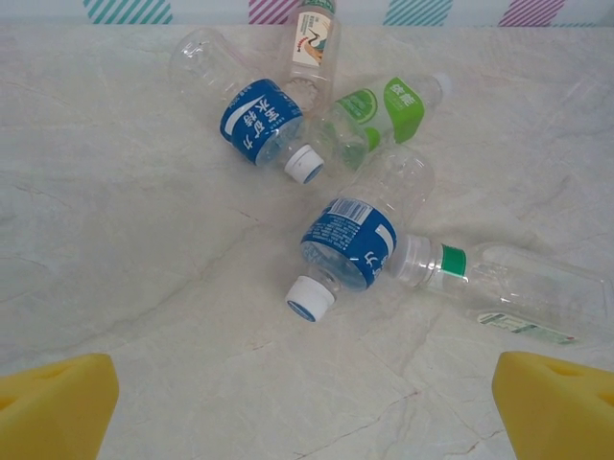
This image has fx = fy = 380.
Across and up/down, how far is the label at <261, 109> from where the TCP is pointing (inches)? left: 1.3; up: 1.0
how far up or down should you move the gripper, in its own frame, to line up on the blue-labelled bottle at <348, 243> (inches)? down: 2.0
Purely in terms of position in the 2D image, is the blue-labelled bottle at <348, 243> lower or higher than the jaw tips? higher
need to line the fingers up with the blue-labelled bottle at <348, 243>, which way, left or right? right
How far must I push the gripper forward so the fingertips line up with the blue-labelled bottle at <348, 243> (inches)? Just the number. 6.5
